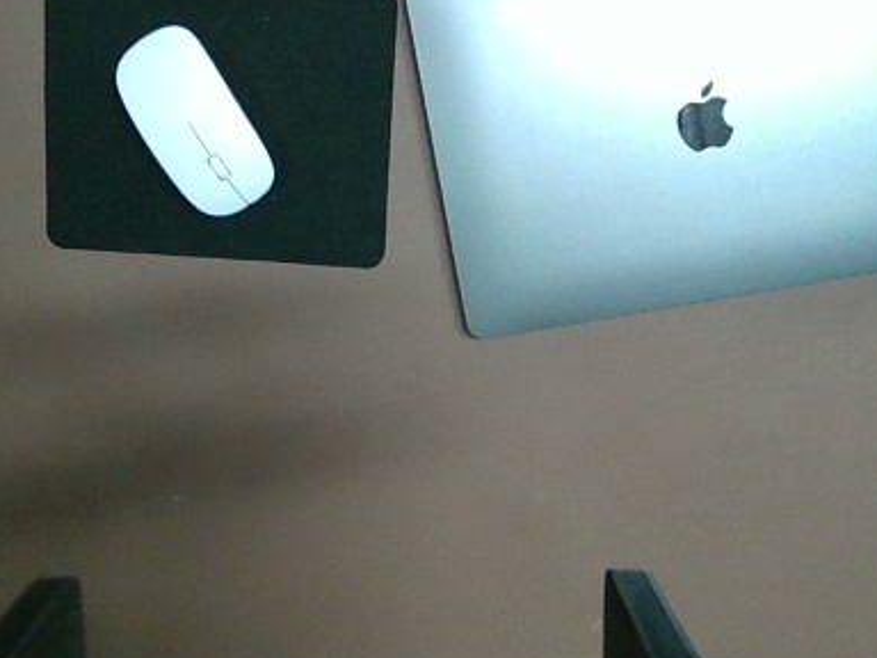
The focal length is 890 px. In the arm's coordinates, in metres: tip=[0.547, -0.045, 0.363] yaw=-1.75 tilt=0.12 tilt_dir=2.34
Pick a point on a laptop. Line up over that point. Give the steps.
Laptop: pixel (725, 106)
Spot straight below the gripper: (430, 250)
Gap right in the picture: about 0.166 m
Gap up in the picture: about 0.082 m
Picture right, in the arm's axes = (cos(yaw), sin(yaw)) = (cos(-1.75), sin(-1.75)) = (-0.178, -0.984)
Picture up, in the arm's axes = (-sin(yaw), cos(yaw)) = (0.984, -0.178)
Move = gap right * picture right + gap up * picture up = 0.166 * (-0.178, -0.984) + 0.082 * (0.984, -0.178) = (0.051, -0.178) m
New position = tip + move = (0.547, -0.045) + (0.051, -0.178) = (0.598, -0.223) m
Distance to move = sqrt(0.051^2 + (-0.178)^2) = 0.185 m
Lined up before moving (within 0.02 m)? 0.185 >= 0.02, so no
